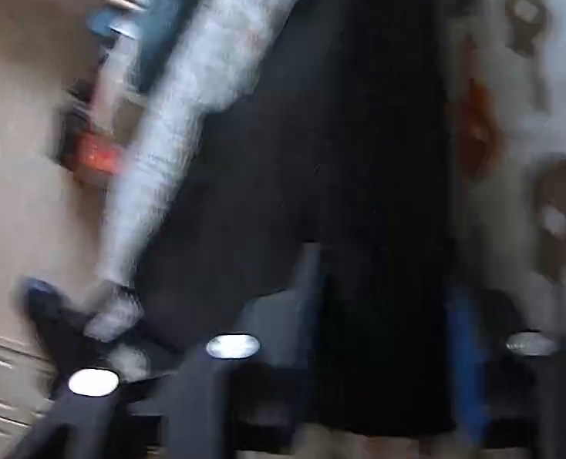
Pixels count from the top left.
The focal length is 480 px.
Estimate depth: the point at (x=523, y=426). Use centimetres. around 6.4 centimetres
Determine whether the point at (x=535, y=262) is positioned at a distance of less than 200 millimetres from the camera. yes
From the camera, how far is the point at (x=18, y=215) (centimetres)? around 227.2 centimetres
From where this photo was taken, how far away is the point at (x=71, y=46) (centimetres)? around 243.3 centimetres
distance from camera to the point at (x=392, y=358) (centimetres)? around 10.4 centimetres
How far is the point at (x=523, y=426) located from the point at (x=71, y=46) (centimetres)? around 289.6 centimetres
